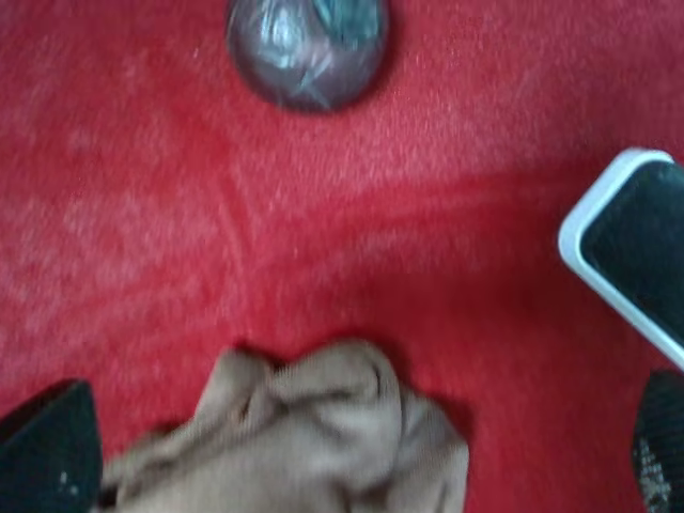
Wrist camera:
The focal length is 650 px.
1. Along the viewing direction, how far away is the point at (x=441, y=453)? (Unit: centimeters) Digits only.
26.6
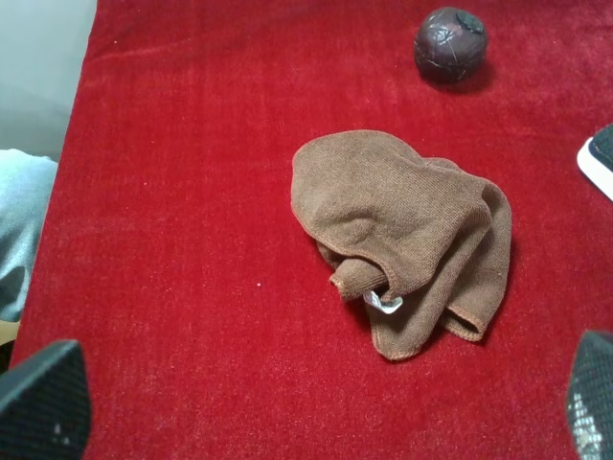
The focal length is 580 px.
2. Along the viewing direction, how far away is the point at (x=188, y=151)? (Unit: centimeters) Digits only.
47.9
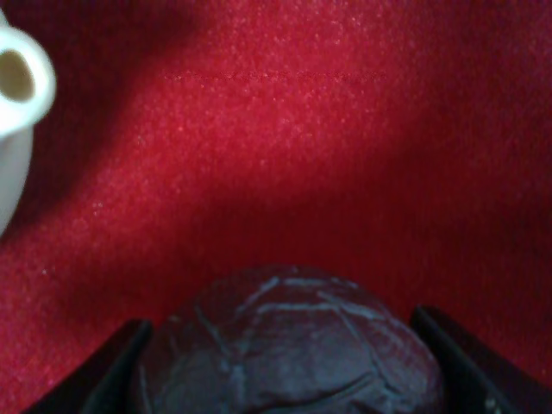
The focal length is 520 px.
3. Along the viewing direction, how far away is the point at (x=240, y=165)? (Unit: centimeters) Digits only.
13.5
